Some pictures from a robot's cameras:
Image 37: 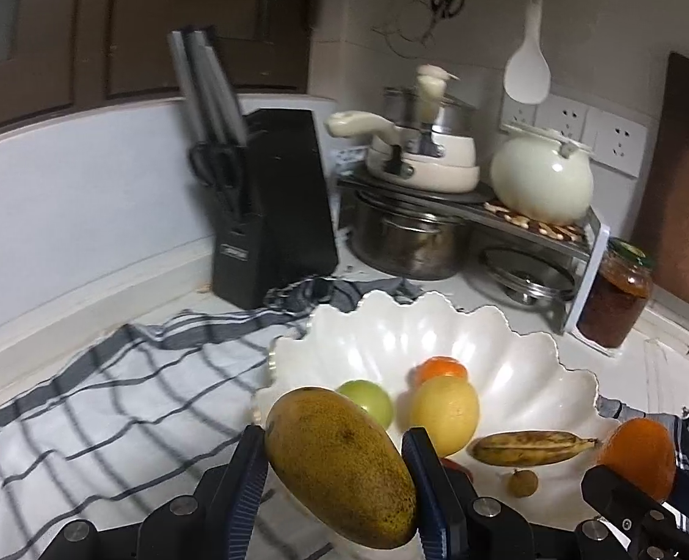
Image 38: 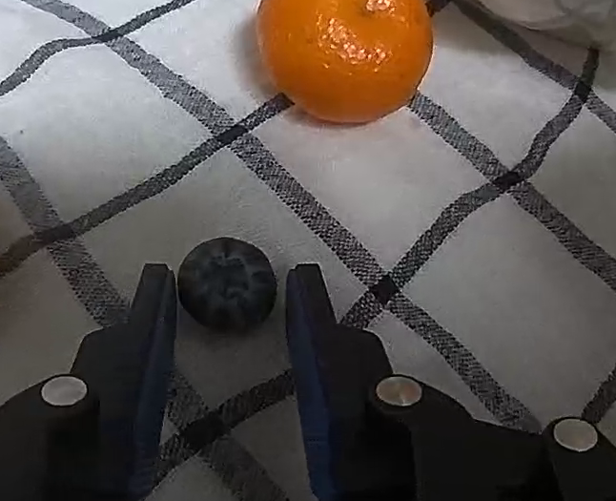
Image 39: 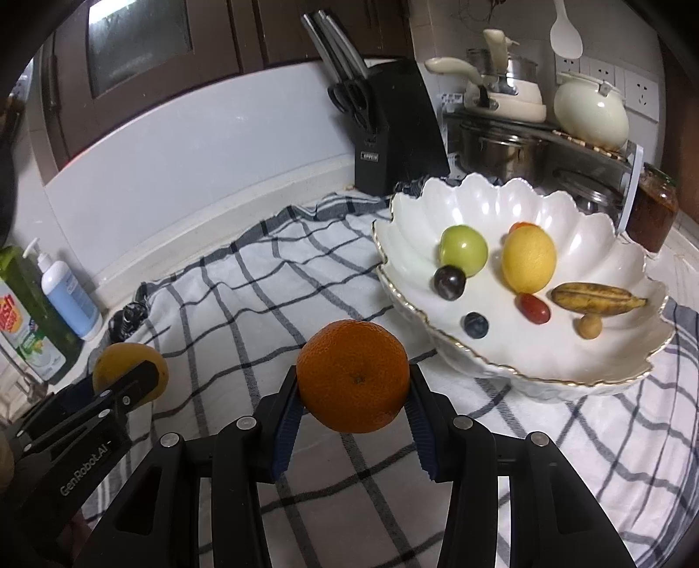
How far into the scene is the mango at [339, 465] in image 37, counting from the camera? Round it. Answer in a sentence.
The distance between the lens and the mango at [339, 465] in image 37 is 0.08m.

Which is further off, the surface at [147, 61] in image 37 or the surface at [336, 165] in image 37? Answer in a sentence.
Between the surface at [147, 61] in image 37 and the surface at [336, 165] in image 37, the more distant from the lens is the surface at [336, 165] in image 37.

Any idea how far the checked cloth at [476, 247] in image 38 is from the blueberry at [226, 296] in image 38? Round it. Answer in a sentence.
As the crow flies, the checked cloth at [476, 247] in image 38 to the blueberry at [226, 296] in image 38 is 0.06m.

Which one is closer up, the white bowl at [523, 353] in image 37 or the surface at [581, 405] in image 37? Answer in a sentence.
Between the white bowl at [523, 353] in image 37 and the surface at [581, 405] in image 37, the one more in the foreground is the surface at [581, 405] in image 37.

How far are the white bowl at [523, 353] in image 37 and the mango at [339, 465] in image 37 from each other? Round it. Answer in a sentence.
The vector from the white bowl at [523, 353] in image 37 to the mango at [339, 465] in image 37 has a length of 0.31m.

